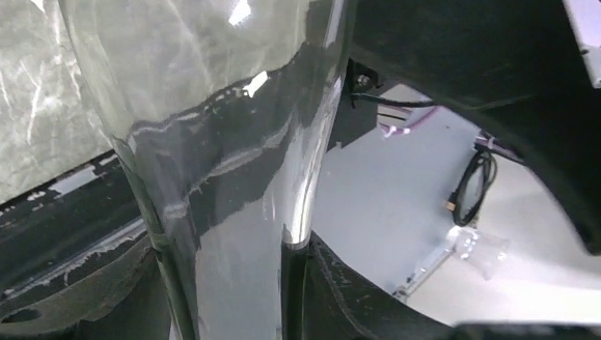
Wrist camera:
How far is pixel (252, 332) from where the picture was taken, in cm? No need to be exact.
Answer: Somewhere near 13 centimetres.
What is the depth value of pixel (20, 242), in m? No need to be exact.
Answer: Around 0.29 metres.
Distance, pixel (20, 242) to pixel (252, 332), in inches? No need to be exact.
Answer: Around 9 inches, point to point.
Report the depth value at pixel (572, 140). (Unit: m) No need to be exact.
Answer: Pixel (572, 140) sits about 0.14 metres away.
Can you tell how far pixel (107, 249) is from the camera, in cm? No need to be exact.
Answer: Roughly 34 centimetres from the viewpoint.
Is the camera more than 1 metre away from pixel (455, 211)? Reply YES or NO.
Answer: NO.
